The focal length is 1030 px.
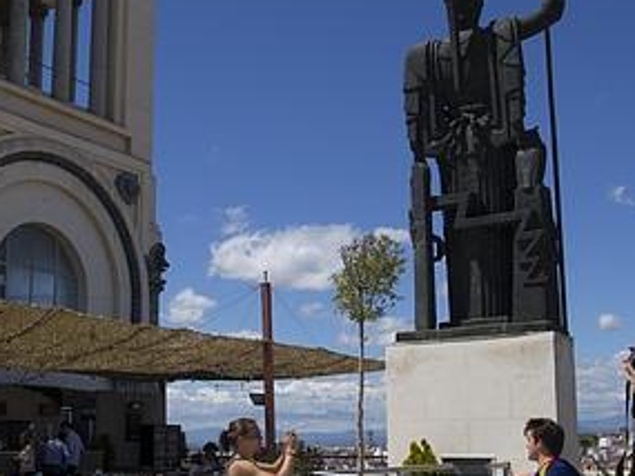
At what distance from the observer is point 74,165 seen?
1034 inches

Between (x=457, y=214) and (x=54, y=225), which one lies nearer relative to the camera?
(x=457, y=214)

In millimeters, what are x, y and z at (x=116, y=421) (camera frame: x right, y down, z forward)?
(-5323, 4881, 26993)

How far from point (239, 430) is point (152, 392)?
74.8 feet

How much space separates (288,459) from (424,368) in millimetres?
5012

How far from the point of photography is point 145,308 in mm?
28153

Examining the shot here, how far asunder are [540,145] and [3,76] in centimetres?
1897

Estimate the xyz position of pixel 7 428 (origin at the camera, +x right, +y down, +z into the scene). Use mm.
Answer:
(-7551, 4646, 24694)

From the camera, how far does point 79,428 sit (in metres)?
26.2

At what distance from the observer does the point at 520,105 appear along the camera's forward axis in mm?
11360

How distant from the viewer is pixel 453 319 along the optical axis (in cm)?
1108

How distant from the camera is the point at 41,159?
25.3 meters

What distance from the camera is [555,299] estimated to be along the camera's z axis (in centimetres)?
1043

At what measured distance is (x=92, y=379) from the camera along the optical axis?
1024 inches

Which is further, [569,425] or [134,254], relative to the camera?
[134,254]

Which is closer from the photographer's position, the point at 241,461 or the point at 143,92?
the point at 241,461

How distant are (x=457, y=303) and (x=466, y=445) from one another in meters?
1.66

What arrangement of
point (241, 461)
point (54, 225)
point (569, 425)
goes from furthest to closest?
1. point (54, 225)
2. point (569, 425)
3. point (241, 461)

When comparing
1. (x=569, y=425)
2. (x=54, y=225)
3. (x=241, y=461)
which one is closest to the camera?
(x=241, y=461)

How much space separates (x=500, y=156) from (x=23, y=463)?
31.7ft

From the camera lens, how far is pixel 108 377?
26216 mm

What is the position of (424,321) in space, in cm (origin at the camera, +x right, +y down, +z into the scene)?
(113, 89, 1094)

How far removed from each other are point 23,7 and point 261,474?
918 inches
